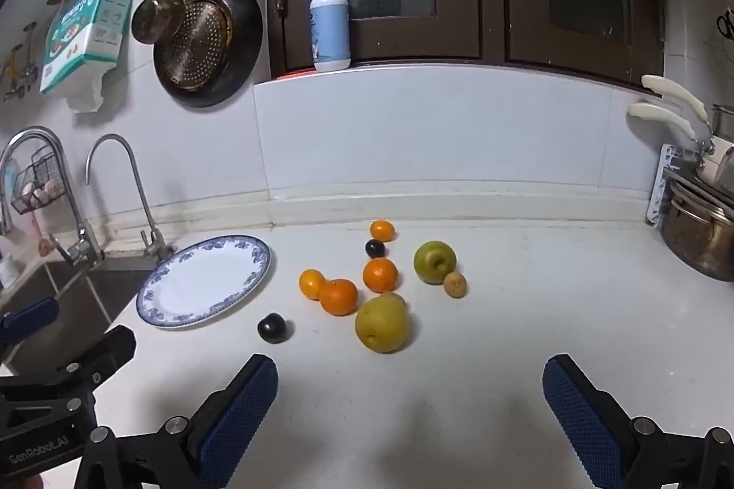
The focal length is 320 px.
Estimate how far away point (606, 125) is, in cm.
43.9
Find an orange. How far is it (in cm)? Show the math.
Position in the image: (337, 296)
Endpoints: (338, 278), (338, 315)
Size in pixels = 315 - 278 = 37 px
True size ≈ 3.8 cm
Distance from the camera = focal length × true size / size in pixels = 320 × 3.8 / 37 = 32.9 cm
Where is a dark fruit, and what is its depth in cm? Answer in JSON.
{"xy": [273, 326], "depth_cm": 29.1}
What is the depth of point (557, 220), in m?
0.52
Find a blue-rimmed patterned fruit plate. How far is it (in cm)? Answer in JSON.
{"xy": [212, 274], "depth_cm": 39.9}
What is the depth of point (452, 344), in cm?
29.7
